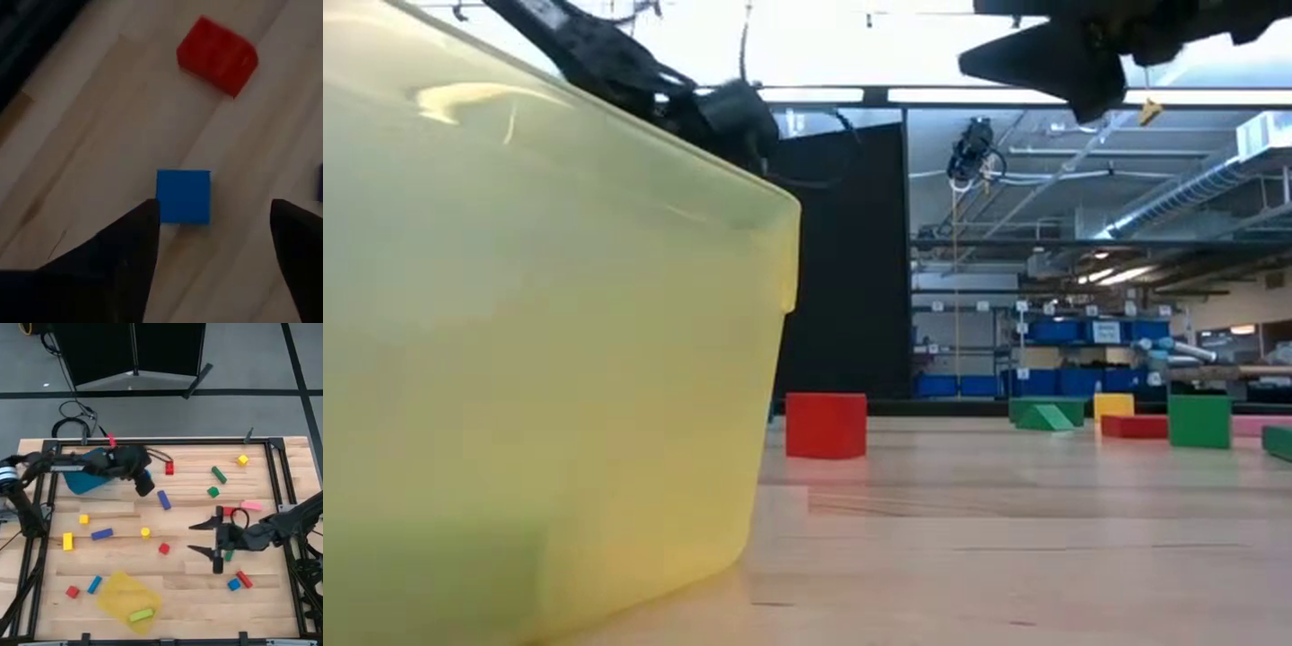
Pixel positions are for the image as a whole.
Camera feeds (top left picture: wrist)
### Along the approach vector, what's the offset from the TCP to the small blue cube near (x=183, y=195)? Report lengths in cm. Use a full sentence.
The small blue cube near (x=183, y=195) lies ahead of the gripper tips, along the gripper axis, by 4.3 centimeters.

### In which lateral direction, left or right, does the small blue cube near (x=183, y=195) sit relative to the gripper? Use a full sentence.
The small blue cube near (x=183, y=195) lies to the gripper's left.

### Is the arm lined up on the red block near (x=217, y=54), give or take 3 centimeters? (Y/N)
N.

### I want to know how far the red block near (x=217, y=54) is from the camera. Report lengths in cm. Use a full sentence.
The range from the camera to the red block near (x=217, y=54) is 18.2 centimeters.

